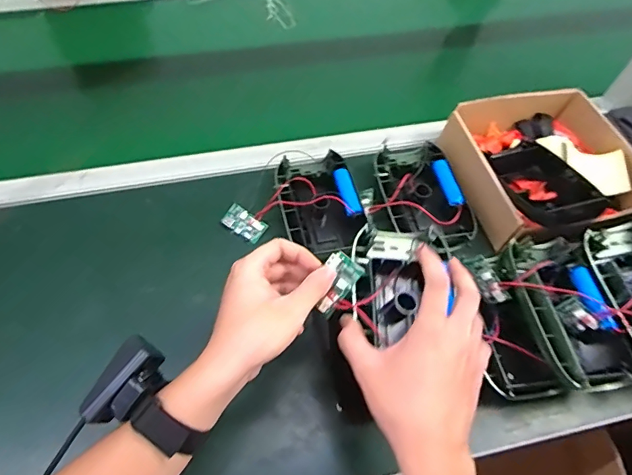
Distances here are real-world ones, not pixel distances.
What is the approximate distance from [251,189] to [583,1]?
101.8cm

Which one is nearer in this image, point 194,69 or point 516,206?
point 516,206

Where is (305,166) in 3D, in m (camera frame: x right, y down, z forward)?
(-0.015, -0.096, 0.621)

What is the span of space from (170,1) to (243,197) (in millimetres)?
510

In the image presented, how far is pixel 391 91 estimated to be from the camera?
97.6 centimetres

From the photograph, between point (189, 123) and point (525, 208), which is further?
point (189, 123)

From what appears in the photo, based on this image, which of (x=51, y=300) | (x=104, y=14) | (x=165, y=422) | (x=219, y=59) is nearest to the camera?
(x=165, y=422)

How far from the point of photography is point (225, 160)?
62.9 cm

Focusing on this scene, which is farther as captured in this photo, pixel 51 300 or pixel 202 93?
pixel 202 93

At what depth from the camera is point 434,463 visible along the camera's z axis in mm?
345

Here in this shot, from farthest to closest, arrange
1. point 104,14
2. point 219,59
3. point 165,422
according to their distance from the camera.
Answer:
point 104,14 → point 219,59 → point 165,422

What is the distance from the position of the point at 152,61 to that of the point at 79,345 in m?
0.49

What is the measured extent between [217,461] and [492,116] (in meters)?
0.57

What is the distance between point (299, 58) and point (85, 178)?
1.353 ft

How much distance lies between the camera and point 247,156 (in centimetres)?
63.4

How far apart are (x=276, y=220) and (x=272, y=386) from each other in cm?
19.9

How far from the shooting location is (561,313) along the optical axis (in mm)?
493

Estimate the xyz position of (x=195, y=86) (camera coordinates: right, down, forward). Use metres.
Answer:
(-0.211, -0.264, 0.787)

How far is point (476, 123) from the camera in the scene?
0.68 m

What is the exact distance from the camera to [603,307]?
498 millimetres

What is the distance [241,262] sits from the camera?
1.321 feet

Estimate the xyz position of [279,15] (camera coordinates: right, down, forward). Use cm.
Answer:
(-6.8, -41.1, 84.3)

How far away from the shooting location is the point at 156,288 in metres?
0.54
